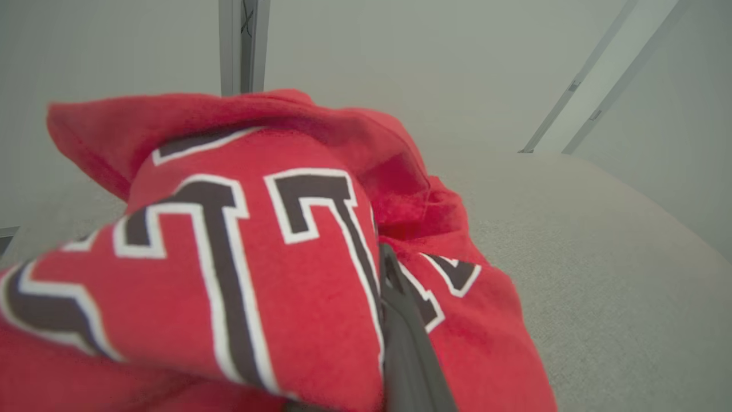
[request] I'd like the distance from the camera to point (625, 118). No need to be exact.
[reply] about 74 cm
[request] I'd like the distance from the camera to point (650, 39). No need to be exact.
[reply] about 66 cm
[request] I'd like the distance from the camera to point (578, 385). No need to be exact.
[reply] about 19 cm
[request] I'd like the distance from the camera to point (529, 70). No need to be exact.
[reply] about 78 cm
